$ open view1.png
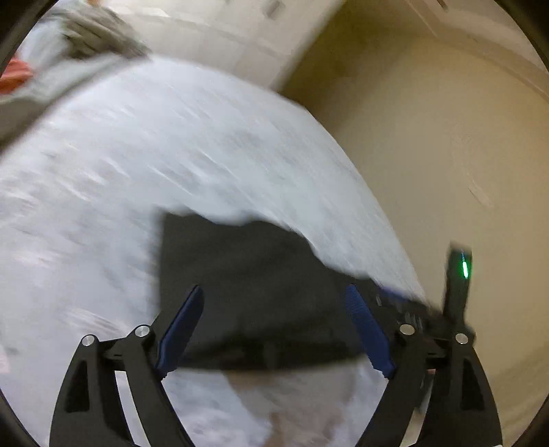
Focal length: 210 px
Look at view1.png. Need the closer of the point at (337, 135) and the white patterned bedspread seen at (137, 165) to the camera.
the white patterned bedspread seen at (137, 165)
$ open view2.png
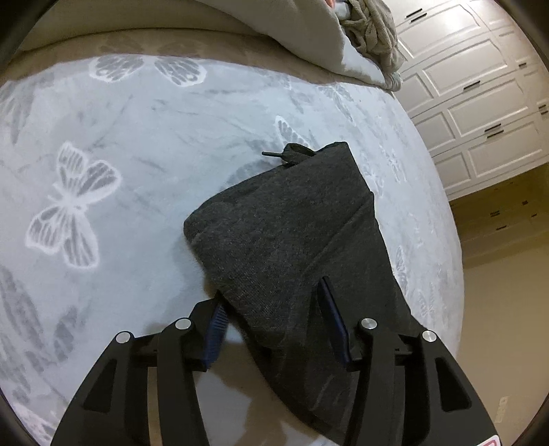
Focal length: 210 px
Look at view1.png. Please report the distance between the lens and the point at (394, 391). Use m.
0.043 m
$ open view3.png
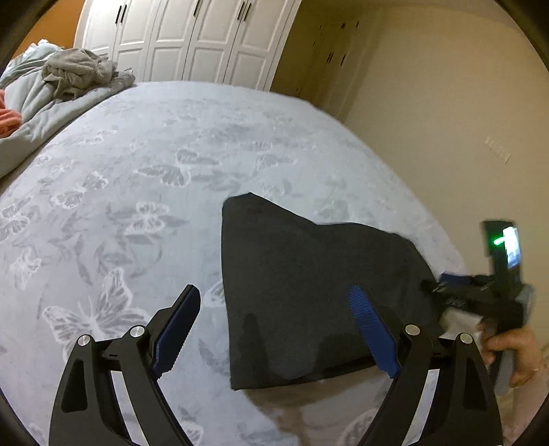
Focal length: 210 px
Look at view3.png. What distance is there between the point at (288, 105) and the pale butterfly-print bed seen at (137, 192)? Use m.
1.063 m
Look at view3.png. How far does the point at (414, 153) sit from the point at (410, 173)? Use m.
0.199 m
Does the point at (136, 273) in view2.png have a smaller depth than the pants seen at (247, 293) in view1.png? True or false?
true
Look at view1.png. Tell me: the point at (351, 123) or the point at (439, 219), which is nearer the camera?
the point at (439, 219)
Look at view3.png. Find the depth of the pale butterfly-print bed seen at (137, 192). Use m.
0.290 m
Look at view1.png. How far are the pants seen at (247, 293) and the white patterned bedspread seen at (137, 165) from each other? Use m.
0.307 m
